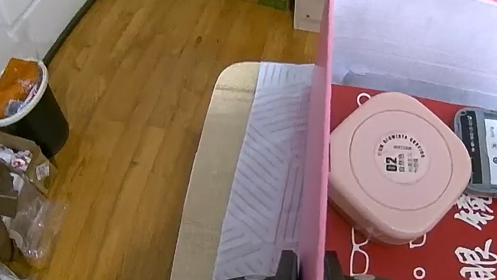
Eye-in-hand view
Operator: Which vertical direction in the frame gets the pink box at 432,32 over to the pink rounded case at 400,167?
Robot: Down
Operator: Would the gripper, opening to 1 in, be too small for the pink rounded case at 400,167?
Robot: Yes
